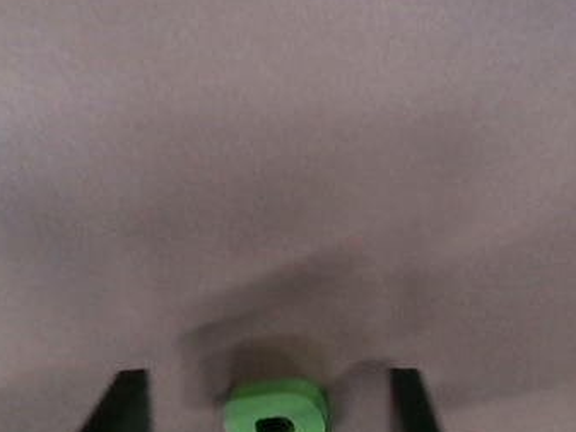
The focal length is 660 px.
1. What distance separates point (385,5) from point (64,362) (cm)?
I get 12.0 centimetres.
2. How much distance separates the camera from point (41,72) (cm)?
Depth: 15.5 centimetres.
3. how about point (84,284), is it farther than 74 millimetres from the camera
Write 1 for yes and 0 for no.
1
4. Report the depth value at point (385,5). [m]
Around 0.145 metres.
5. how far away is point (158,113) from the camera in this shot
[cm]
Close to 15.6 centimetres.
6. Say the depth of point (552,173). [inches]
That's 6.0 inches.
